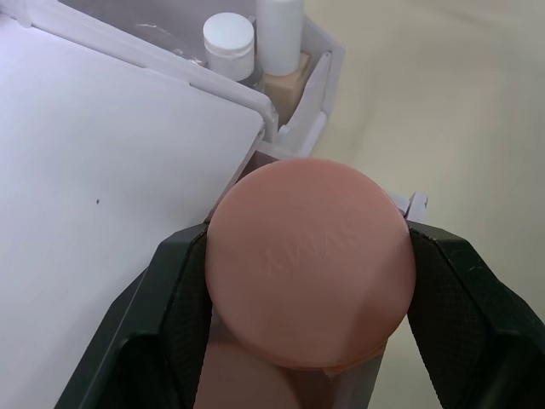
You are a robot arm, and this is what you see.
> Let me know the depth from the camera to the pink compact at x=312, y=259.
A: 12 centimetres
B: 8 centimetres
B
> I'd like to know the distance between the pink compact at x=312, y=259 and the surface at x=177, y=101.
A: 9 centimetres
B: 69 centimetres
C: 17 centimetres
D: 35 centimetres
A
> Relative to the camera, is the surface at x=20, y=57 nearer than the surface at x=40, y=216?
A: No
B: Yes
A
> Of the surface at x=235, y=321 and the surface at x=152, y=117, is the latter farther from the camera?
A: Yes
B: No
A
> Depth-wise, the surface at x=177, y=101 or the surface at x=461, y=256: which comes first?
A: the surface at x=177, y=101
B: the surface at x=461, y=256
B
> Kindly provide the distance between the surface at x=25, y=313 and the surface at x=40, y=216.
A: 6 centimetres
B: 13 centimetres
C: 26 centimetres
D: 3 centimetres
D
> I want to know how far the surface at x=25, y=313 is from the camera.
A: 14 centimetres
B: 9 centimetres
B
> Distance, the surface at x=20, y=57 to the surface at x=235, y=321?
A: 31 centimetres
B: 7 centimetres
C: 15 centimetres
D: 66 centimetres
C
